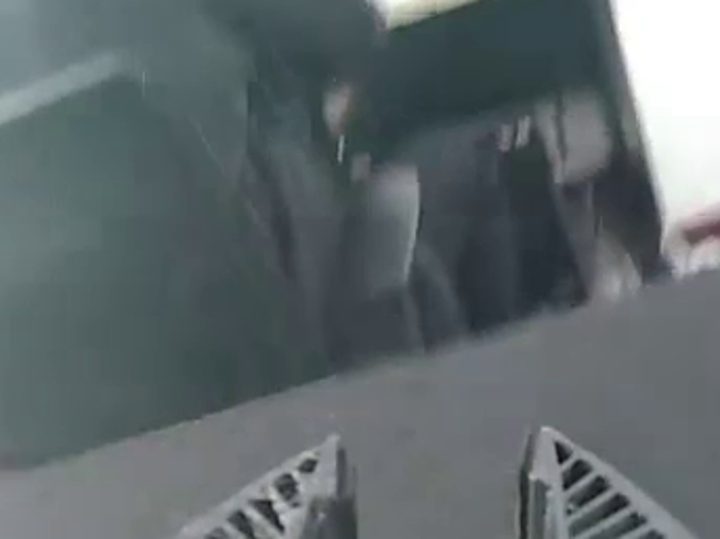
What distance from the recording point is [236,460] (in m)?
0.447

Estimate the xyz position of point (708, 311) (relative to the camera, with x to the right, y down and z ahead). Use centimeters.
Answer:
(14.9, 1.8, 39.5)

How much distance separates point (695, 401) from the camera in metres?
0.356

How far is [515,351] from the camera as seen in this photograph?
42.6 centimetres

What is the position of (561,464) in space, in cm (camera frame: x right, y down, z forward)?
(2.6, 2.6, 12.2)

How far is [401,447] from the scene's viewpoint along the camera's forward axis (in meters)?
0.405

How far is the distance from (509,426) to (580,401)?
0.031 meters

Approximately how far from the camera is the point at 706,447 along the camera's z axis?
1.100 feet

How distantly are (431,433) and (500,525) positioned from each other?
67 millimetres

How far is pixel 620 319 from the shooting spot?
41.4cm

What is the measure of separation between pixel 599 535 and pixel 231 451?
1.193 ft

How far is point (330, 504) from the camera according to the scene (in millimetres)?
115

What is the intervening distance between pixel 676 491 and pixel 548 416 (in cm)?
7.0

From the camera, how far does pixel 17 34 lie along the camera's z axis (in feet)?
2.301

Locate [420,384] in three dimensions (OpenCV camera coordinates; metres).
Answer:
(0.028, 0.054, 0.435)

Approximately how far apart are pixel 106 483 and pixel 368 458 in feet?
0.490

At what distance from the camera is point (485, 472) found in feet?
1.220
